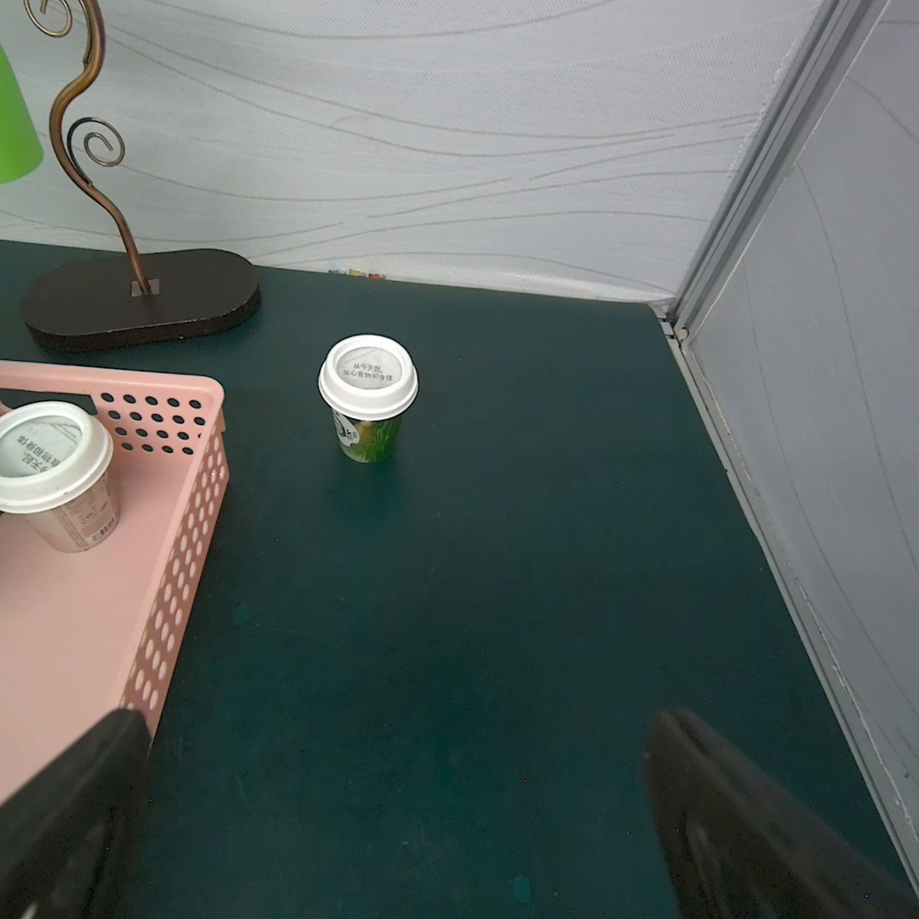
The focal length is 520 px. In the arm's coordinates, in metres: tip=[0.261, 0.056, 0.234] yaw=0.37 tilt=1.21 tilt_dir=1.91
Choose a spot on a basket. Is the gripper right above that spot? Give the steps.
Basket: at (19, 368)
Going straight down, the gripper lands at: (353, 882)
Offset right in the image ≈ -0.237 m
Offset up in the image ≈ 0.240 m
Image right, in the arm's axes = (cos(yaw), sin(yaw)) = (cos(0.37), sin(0.37)) = (0.932, 0.362)
Image up, in the arm's axes = (-sin(yaw), cos(yaw)) = (-0.362, 0.932)
Move = offset right * image right + offset up * image up = -0.237 * (0.932, 0.362) + 0.240 * (-0.362, 0.932) = (-0.308, 0.138) m
New position = tip + move = (0.261, 0.056) + (-0.308, 0.138) = (-0.047, 0.194) m
Distance to move = sqrt((-0.308)^2 + 0.138^2) = 0.338 m
Lined up (within 0.02 m)? 0.338 >= 0.02, so no
